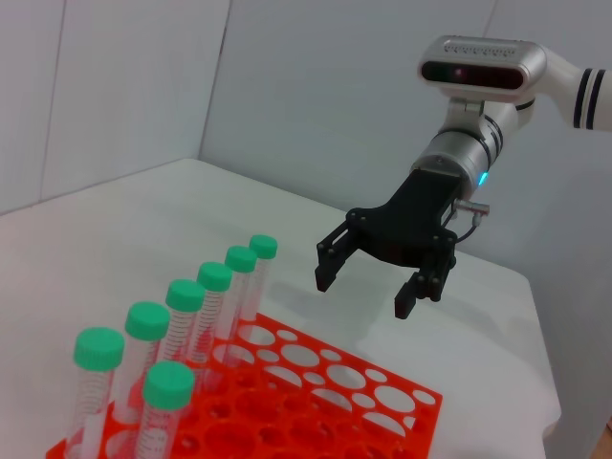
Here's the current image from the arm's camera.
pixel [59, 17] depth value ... 59 cm
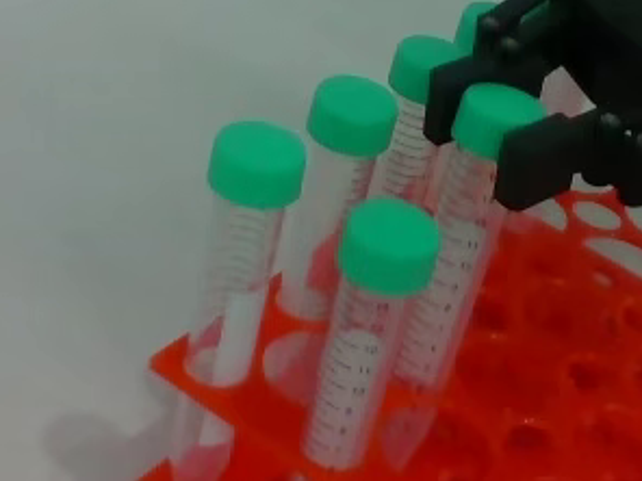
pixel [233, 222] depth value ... 29 cm
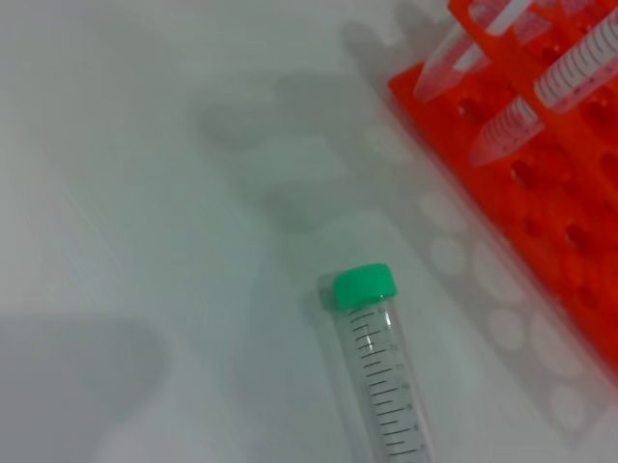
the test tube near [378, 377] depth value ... 19 cm
